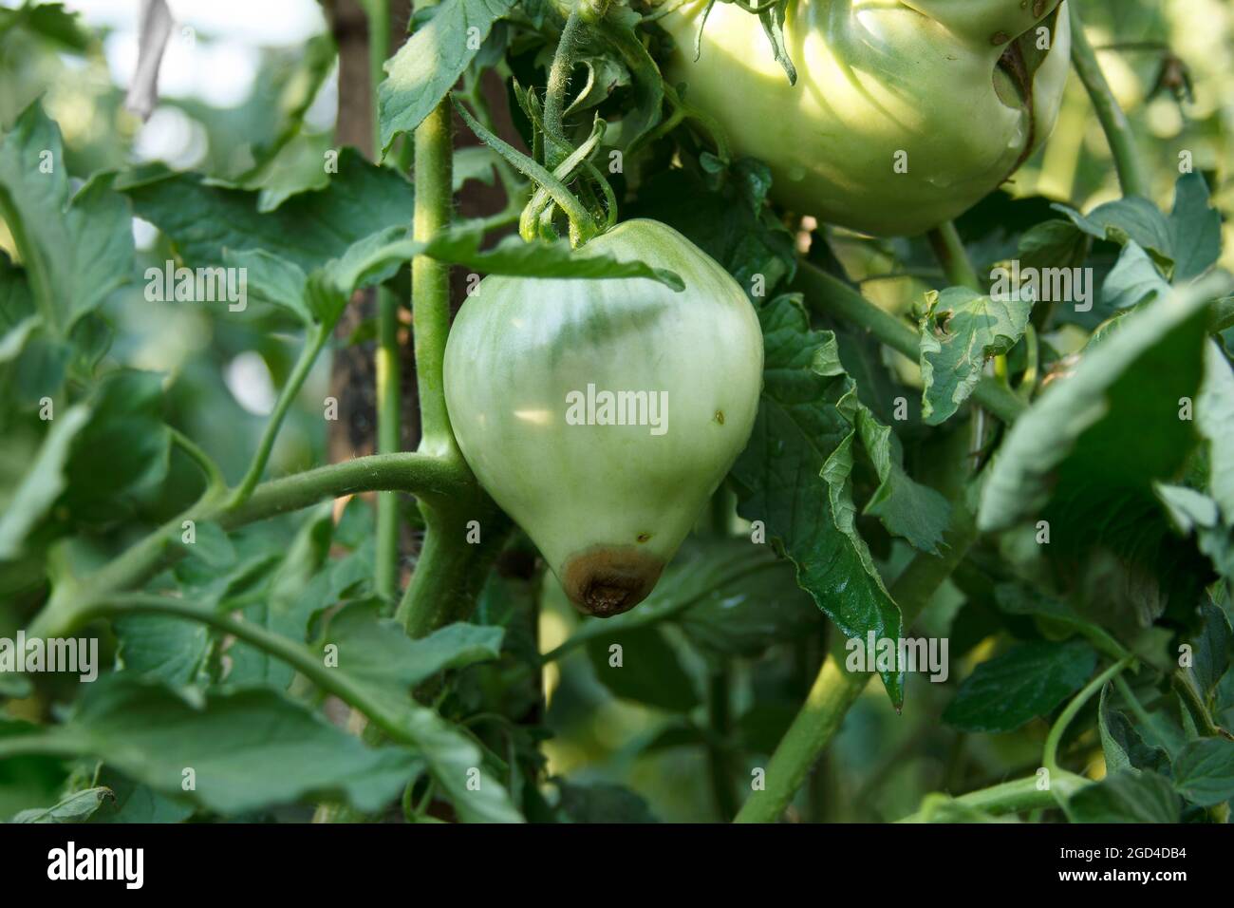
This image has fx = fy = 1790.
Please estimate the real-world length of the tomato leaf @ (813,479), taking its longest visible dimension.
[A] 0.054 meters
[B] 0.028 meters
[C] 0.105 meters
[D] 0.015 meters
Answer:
C
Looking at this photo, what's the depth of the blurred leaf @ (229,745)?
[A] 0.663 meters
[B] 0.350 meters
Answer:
B
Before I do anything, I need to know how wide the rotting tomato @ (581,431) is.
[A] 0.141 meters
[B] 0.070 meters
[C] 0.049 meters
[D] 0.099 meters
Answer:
B
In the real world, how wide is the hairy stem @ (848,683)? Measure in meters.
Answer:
0.013 meters.
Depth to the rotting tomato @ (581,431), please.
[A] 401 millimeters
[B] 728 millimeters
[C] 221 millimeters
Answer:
A
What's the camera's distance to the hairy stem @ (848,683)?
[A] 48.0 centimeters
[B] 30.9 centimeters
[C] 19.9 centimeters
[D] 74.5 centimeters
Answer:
A
